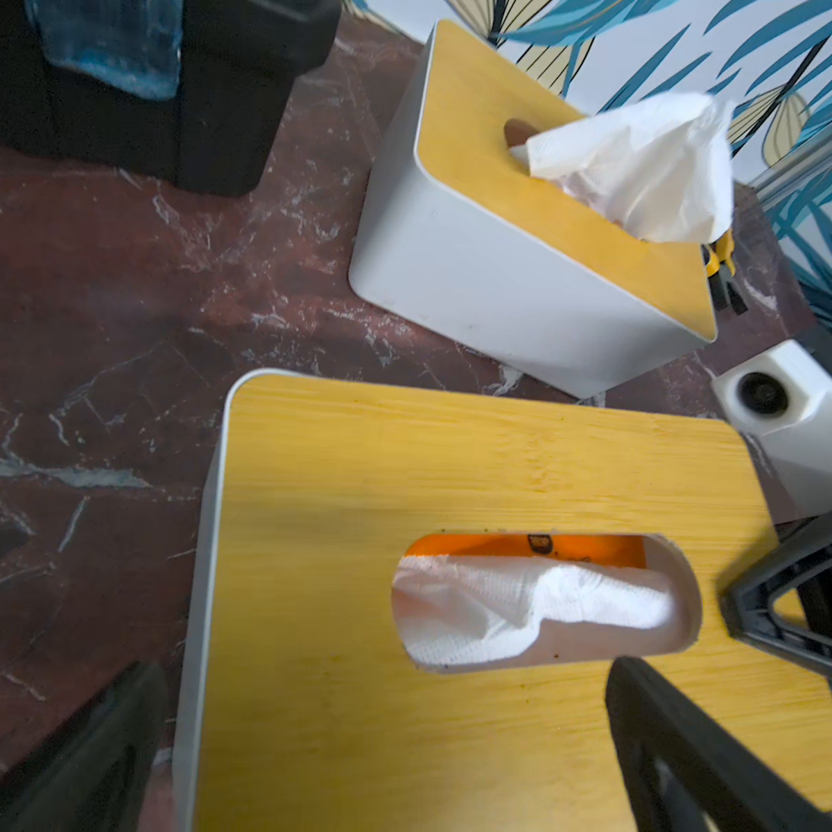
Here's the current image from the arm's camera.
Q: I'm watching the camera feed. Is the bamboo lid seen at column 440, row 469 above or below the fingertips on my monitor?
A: above
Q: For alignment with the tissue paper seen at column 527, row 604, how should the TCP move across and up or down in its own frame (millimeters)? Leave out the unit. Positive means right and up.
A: 44, -27
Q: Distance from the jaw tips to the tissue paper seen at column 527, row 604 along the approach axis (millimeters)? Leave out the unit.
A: 42
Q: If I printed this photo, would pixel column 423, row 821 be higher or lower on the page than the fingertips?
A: lower
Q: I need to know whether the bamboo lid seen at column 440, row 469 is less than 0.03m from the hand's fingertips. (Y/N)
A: N
